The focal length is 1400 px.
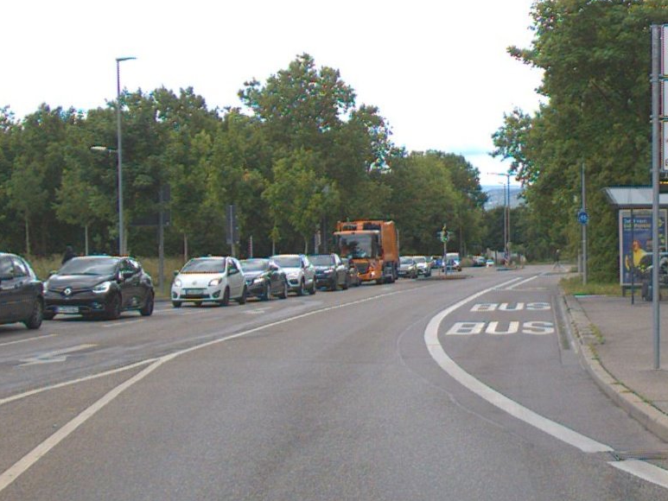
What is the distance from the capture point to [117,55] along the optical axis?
50.0 meters

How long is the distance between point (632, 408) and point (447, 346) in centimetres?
937

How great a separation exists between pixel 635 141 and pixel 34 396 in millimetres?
29673

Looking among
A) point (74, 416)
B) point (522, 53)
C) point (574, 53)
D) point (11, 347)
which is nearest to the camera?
point (74, 416)

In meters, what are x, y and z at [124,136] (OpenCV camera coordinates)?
(-7.48, -3.96, 52.01)

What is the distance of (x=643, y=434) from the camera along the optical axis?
11.3m

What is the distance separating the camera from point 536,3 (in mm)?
42430

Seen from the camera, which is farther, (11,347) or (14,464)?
(11,347)

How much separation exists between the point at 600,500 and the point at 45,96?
74727 millimetres

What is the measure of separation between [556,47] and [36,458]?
103 feet

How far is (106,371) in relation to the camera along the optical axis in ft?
58.8

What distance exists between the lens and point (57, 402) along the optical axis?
1448 centimetres

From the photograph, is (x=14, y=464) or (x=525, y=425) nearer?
(x=14, y=464)

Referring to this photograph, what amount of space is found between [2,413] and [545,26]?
3106 cm

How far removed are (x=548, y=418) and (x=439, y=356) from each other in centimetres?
789

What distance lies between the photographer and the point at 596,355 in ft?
60.7

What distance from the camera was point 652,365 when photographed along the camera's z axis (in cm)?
1663

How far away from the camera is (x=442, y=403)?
544 inches

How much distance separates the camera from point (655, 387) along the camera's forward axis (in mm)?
13824

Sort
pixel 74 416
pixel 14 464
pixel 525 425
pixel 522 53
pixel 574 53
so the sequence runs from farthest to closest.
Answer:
1. pixel 522 53
2. pixel 574 53
3. pixel 74 416
4. pixel 525 425
5. pixel 14 464

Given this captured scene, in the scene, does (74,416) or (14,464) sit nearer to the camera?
(14,464)

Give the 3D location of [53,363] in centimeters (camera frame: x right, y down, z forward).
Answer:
(-372, 144, 1945)

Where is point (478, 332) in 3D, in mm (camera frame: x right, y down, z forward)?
(2636, 1418, 25366)
